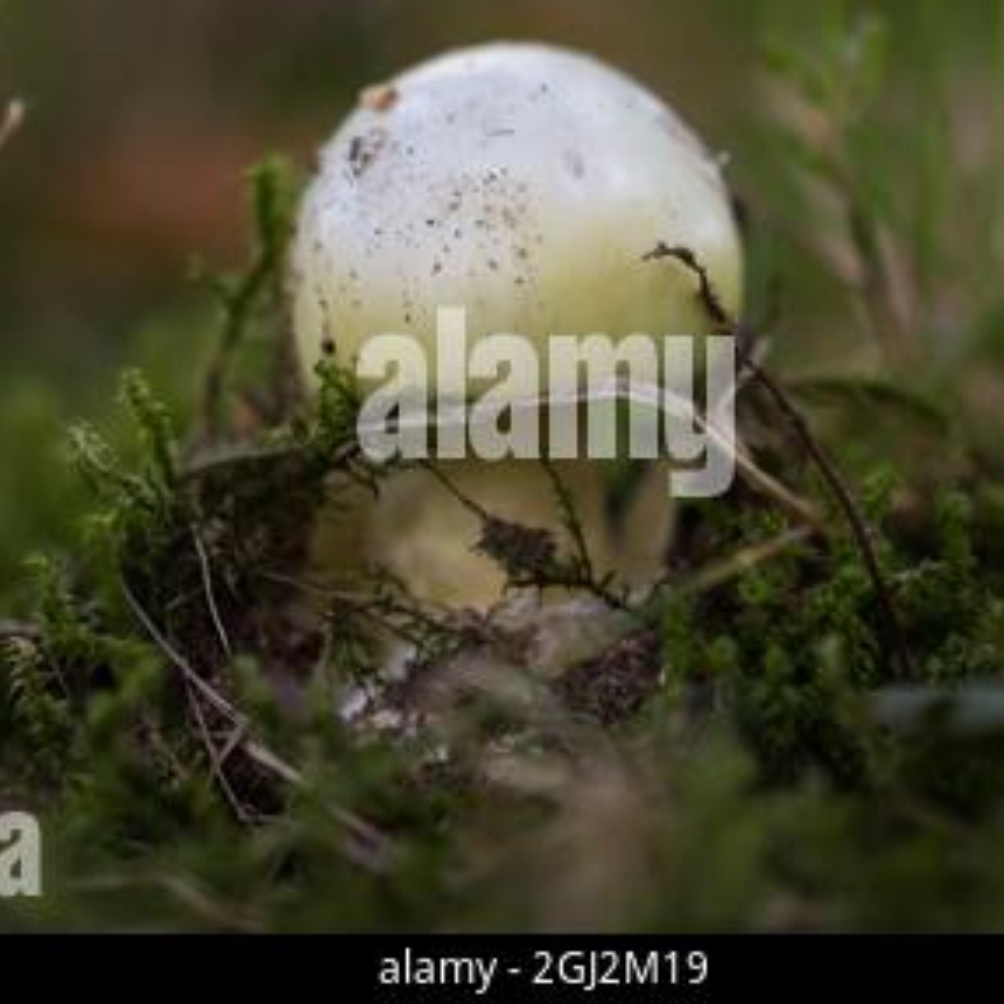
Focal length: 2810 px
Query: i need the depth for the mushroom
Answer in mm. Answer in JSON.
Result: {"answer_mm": 303}
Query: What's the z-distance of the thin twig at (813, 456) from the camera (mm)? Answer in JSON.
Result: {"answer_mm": 291}
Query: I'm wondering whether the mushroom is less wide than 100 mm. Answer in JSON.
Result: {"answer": true}
